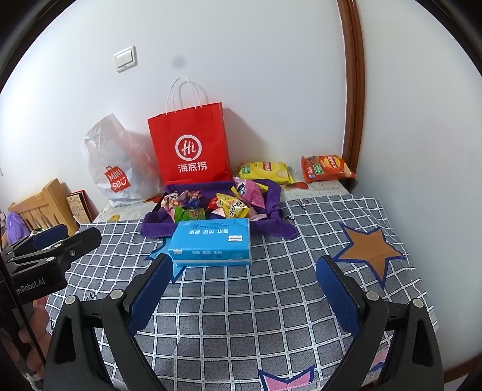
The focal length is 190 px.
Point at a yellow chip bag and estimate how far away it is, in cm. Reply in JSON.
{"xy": [266, 171], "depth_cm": 60.4}
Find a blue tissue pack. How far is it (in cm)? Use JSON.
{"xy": [212, 245], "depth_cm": 32.8}
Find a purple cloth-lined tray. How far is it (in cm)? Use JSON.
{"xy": [156, 227], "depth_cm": 41.4}
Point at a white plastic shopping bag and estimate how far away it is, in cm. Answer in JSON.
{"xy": [117, 162], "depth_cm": 47.6}
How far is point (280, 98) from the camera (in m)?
0.550
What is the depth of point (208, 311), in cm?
26.3
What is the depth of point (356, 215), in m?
0.437
